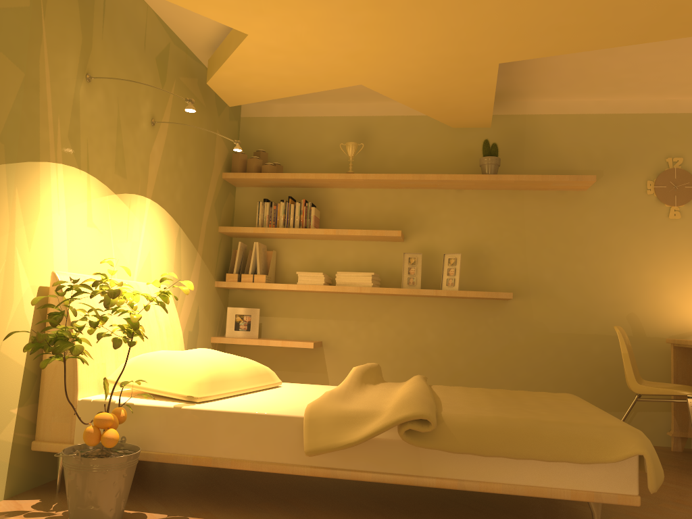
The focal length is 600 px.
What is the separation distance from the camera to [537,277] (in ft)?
14.0

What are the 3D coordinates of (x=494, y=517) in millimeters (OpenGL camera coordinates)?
(584, -1017, -2358)

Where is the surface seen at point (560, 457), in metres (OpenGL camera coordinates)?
(0.72, -0.67, -2.02)

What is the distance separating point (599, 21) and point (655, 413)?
8.74 feet

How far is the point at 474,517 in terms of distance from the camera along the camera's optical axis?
2347 millimetres

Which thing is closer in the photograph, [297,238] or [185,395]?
[185,395]

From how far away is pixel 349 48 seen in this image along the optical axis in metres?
3.12

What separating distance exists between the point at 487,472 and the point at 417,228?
8.28 feet

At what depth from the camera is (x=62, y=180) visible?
258 cm

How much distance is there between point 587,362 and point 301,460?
2.66m

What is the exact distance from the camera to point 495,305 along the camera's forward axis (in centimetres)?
428

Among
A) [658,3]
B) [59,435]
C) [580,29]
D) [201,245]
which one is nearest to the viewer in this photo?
[59,435]

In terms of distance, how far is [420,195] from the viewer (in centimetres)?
445

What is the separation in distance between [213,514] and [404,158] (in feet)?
9.80

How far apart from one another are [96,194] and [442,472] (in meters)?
1.99

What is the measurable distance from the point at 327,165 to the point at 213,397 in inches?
98.8

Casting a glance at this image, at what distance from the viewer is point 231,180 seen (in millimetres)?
4479

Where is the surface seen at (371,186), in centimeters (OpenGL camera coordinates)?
(19, 54, -446)

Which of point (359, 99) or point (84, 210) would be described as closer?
point (84, 210)

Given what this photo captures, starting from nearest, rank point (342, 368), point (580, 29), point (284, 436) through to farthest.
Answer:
point (284, 436) < point (580, 29) < point (342, 368)

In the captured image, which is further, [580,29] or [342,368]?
[342,368]

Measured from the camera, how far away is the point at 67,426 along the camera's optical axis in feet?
7.83

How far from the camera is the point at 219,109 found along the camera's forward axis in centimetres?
432
